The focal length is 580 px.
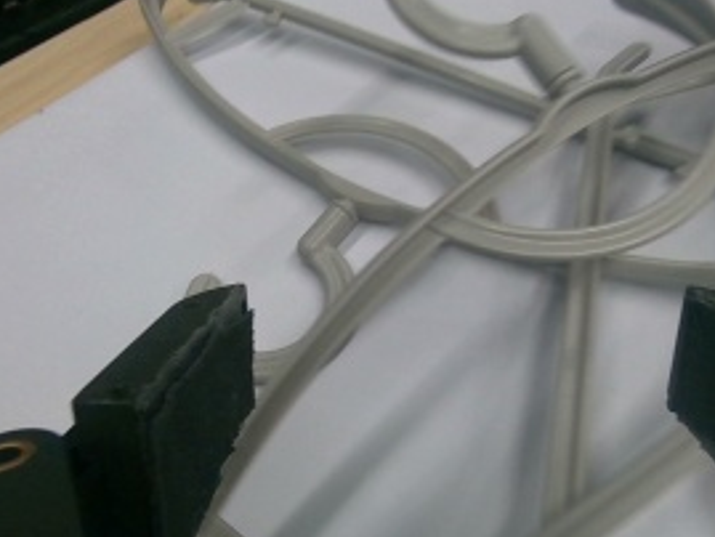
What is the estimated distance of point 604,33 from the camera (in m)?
0.315

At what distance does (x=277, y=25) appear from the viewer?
0.348m

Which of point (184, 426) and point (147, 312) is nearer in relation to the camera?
point (184, 426)

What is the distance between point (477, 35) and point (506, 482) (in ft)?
0.822

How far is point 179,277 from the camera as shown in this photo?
24.0 centimetres

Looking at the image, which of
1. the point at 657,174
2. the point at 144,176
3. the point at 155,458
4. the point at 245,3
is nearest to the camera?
the point at 155,458

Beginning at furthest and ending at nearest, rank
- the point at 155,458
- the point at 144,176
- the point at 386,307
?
the point at 144,176, the point at 386,307, the point at 155,458

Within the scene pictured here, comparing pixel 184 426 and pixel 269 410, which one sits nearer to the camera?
pixel 184 426

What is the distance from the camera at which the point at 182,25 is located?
0.338 m

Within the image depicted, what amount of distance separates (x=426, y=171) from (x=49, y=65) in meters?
0.272

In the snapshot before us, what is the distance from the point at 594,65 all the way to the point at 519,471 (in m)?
0.225

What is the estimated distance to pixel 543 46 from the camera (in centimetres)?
31.1

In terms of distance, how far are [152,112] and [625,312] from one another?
0.248 meters

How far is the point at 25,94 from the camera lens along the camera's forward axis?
0.369 meters

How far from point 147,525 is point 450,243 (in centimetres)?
18.2

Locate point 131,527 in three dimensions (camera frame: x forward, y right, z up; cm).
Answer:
(6.9, -2.6, -3.0)

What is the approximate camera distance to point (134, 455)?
6.7 centimetres

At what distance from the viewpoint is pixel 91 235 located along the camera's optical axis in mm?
260

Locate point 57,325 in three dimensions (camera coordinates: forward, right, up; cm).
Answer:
(23.2, -11.4, -2.2)

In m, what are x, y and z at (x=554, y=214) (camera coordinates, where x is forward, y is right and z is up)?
(0.239, 0.084, 0.023)

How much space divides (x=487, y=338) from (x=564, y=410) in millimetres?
37

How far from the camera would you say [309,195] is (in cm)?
26.0

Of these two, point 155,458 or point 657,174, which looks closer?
point 155,458
